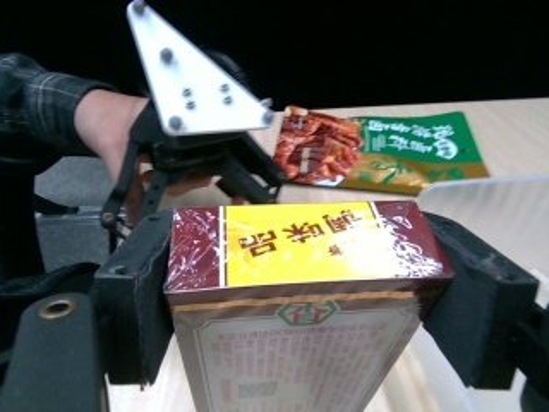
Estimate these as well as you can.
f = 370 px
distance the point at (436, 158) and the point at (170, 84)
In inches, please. Looks like 13.1 in.
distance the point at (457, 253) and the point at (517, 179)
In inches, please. Looks like 8.9 in.
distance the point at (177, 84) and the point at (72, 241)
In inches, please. Looks like 46.2 in.
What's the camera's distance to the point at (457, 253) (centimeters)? It's about 7.3 cm away.
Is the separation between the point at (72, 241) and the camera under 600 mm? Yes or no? No.
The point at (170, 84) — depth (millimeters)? 192 mm from the camera.
